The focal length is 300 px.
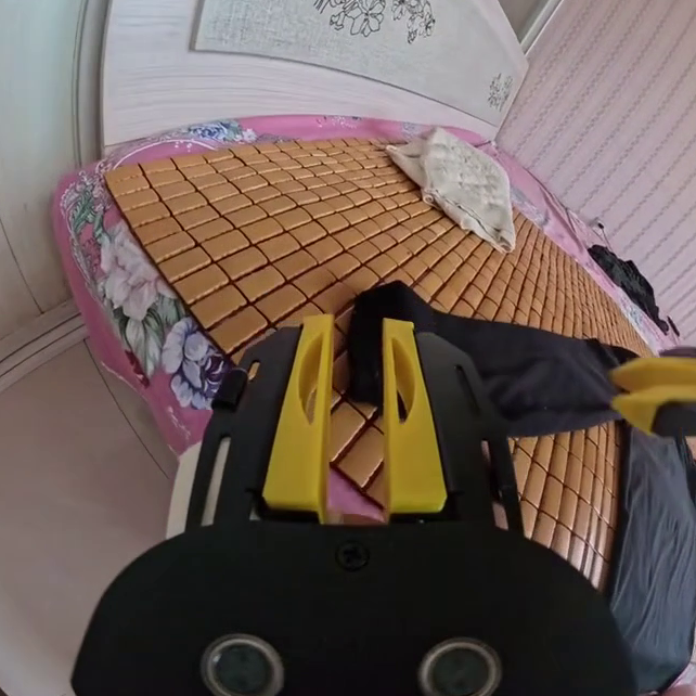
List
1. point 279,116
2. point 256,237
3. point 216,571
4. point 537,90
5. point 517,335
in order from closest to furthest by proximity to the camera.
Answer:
point 216,571 < point 256,237 < point 517,335 < point 279,116 < point 537,90

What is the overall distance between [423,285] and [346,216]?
0.154 metres

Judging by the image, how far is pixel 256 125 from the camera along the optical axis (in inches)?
19.31

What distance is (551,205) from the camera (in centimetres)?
135.4

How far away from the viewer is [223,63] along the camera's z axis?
1.169 ft

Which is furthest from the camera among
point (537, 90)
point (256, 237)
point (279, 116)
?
point (537, 90)

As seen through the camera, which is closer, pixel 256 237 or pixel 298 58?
pixel 256 237

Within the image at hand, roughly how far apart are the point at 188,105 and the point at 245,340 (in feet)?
1.518

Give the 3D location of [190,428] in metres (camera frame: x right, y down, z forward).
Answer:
(-0.143, 0.075, 0.255)

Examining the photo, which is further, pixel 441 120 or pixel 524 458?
pixel 441 120

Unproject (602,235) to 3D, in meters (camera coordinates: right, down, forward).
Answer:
(1.871, -0.781, 1.661)

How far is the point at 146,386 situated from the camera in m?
0.280

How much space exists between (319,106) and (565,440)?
83.5cm

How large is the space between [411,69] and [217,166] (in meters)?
0.755

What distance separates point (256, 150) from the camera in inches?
17.23

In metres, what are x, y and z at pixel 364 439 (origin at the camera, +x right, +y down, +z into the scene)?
(0.014, 0.079, 0.258)

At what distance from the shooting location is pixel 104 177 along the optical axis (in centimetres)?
28.0

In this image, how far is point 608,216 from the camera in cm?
160.1

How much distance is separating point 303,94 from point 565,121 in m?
2.136

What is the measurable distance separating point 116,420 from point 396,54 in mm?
1309

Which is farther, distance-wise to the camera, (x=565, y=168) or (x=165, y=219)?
(x=565, y=168)

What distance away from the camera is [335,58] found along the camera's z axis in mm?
489

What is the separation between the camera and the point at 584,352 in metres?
0.492
